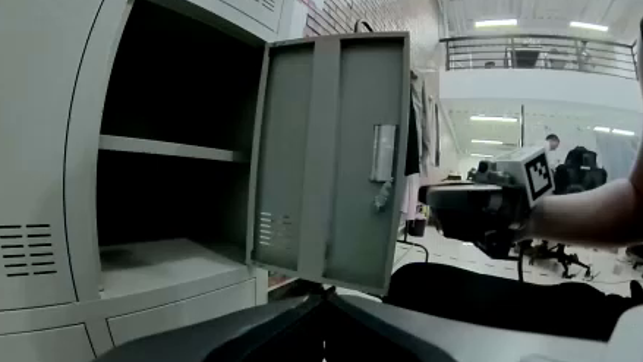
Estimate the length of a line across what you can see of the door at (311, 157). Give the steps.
Actual span: about 25.5 cm
Opposite edges: (258, 154), (405, 164)
Span in pixels = sqrt((405 - 258)^2 + (164 - 154)^2) = 147 px
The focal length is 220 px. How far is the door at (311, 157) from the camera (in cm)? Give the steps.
Distance from the camera = focal length * actual span / span in pixels = 220 * 25.5 / 147 = 38.2 cm
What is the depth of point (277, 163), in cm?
38.2
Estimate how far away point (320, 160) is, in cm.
35.8
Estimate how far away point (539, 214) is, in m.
0.24
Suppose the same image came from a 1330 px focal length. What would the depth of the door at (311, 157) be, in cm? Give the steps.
Distance from the camera = focal length * actual span / span in pixels = 1330 * 25.5 / 147 = 230.7 cm
